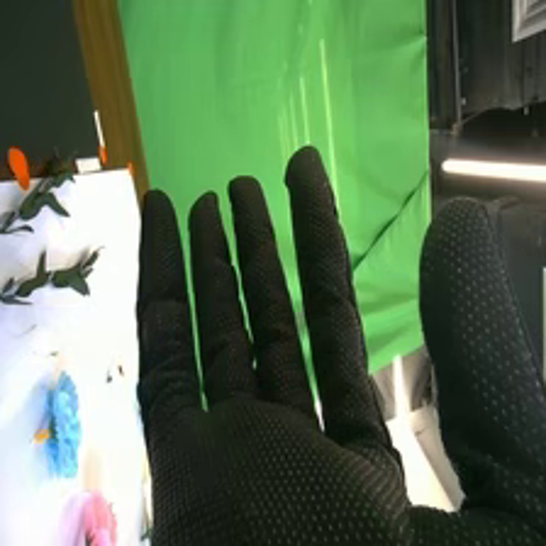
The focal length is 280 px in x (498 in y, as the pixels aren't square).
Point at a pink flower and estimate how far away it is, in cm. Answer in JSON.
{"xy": [98, 522], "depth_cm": 22.4}
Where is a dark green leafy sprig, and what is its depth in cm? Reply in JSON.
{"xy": [13, 293], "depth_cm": 20.4}
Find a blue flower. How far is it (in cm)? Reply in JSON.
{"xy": [64, 430], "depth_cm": 21.0}
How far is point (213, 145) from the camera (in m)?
1.273
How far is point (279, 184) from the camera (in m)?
1.305
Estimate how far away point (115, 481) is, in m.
0.286
